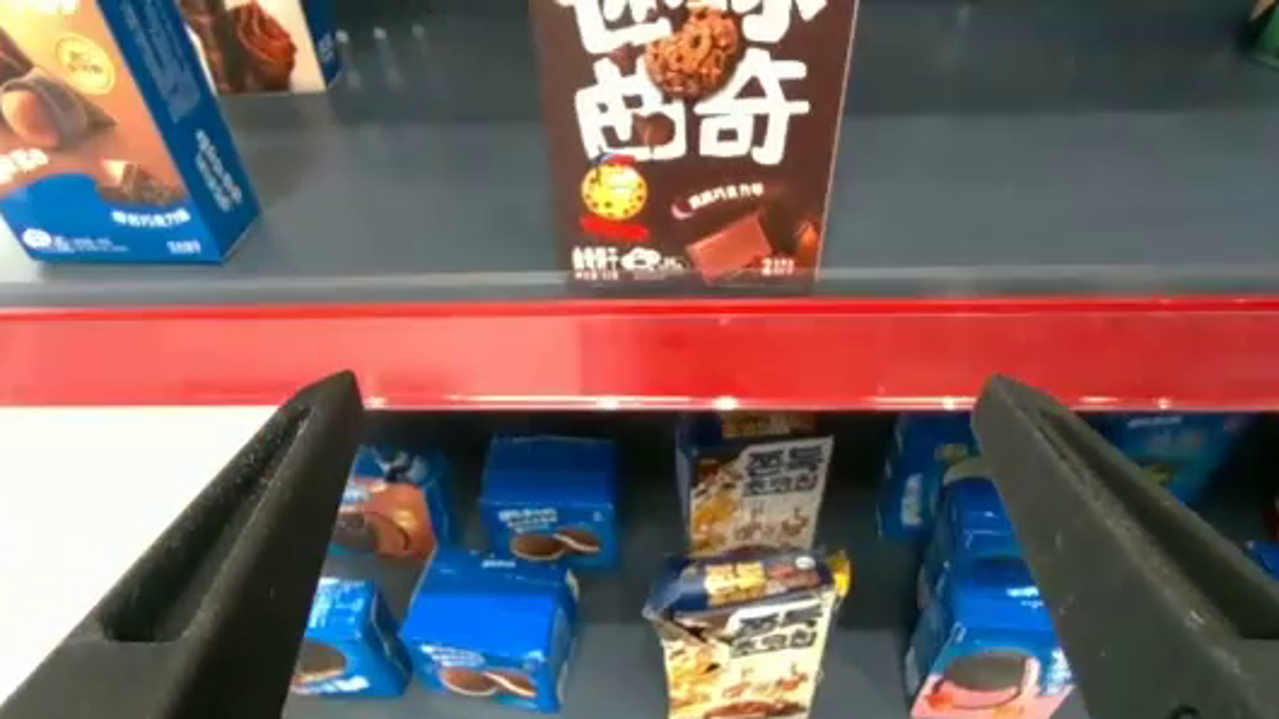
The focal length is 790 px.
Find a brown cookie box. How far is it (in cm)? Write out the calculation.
Location: (693, 133)
Edges: (551, 145), (836, 145)
Size in the image = 836 - 551 = 285 px
Actual size ≈ 8.7 cm
Distance from the camera = focal length × actual size / size in the image = 790 × 8.7 / 285 = 24.1 cm
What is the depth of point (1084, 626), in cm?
9.7
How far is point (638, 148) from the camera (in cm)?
24.4
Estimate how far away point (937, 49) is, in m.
0.401
